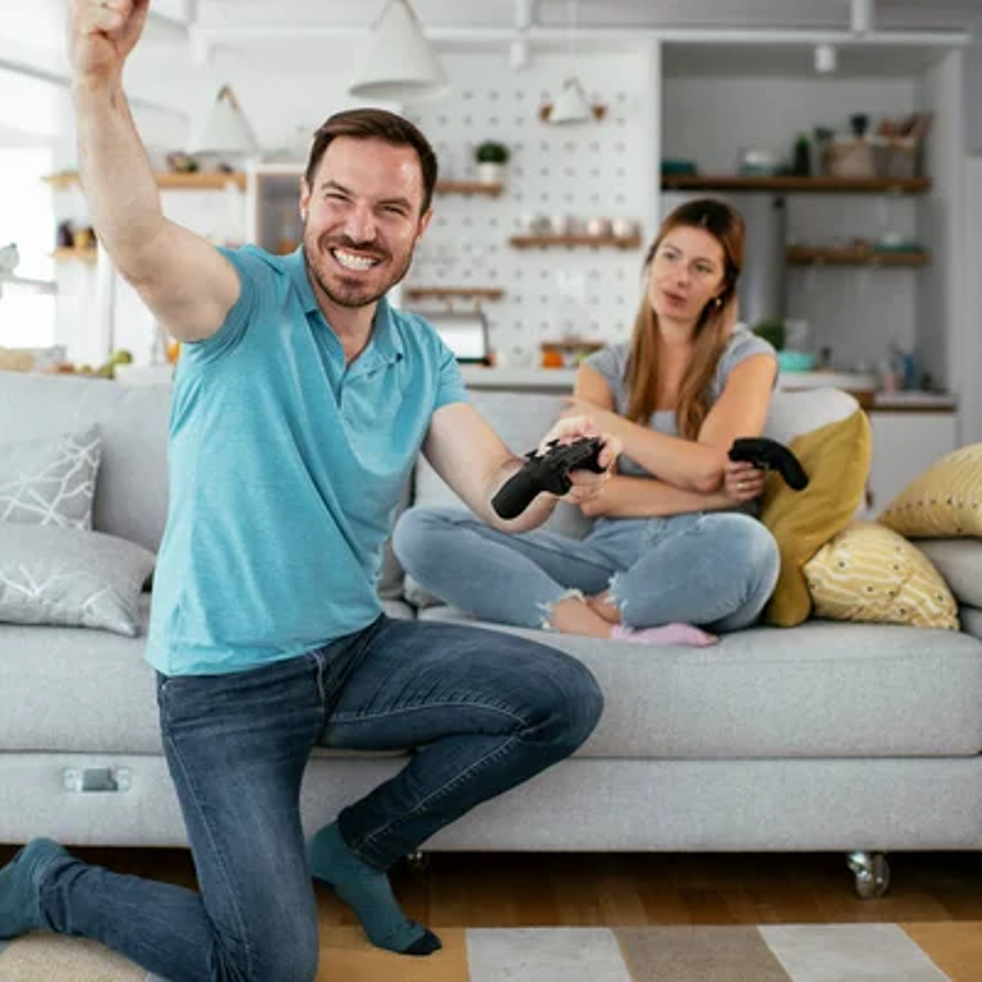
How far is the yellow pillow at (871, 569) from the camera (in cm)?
225.4
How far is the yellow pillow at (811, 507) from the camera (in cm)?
233.4
